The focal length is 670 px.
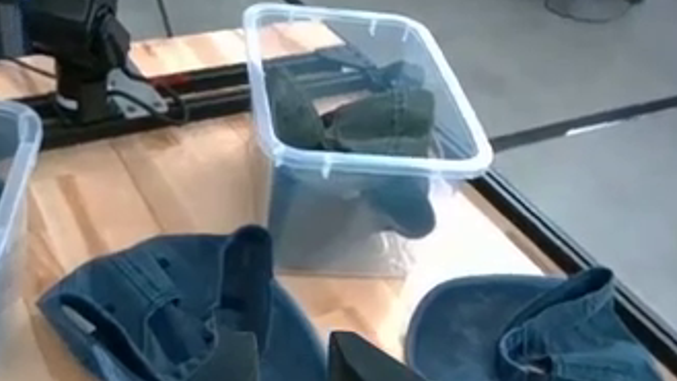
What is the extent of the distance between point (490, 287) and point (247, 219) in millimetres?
233

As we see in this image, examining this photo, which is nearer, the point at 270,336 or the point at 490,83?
the point at 270,336

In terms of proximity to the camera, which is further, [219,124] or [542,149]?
[542,149]

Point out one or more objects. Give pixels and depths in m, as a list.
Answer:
- dark blue hat (184, 332): 0.518 m

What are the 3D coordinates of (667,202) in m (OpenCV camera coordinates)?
(1.077, 0.049, 2.395)

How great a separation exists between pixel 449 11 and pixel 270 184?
9.511ft

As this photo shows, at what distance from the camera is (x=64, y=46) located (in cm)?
62.1

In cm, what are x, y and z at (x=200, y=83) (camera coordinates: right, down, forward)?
(-16.5, -12.6, 79.2)

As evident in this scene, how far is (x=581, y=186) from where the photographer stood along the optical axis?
2368mm

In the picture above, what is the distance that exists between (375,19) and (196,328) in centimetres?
37.0

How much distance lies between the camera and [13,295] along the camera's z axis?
1.608 ft

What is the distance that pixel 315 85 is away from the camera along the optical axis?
832 millimetres

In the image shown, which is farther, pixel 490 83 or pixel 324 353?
pixel 490 83

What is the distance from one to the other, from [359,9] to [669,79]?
4.461 ft

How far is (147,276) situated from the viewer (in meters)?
0.529

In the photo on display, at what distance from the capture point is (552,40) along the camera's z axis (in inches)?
126.80

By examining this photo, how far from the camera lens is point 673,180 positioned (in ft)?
8.243

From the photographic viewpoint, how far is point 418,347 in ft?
1.867
